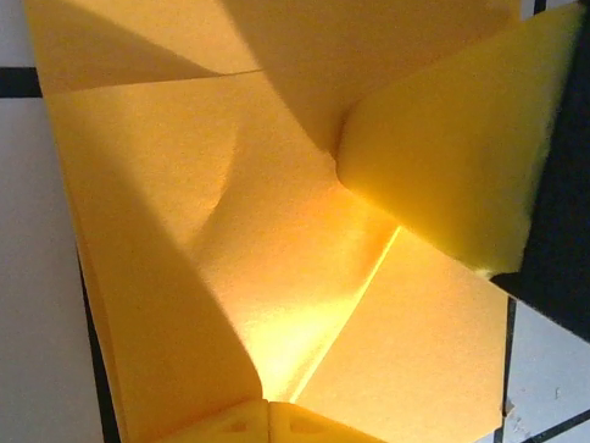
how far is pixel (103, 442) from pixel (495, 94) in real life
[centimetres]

Around 7.9 cm.

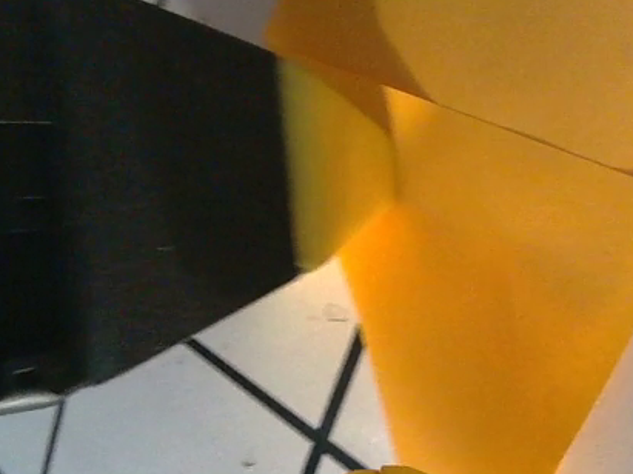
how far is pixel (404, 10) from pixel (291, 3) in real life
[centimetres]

Around 3.2 cm.

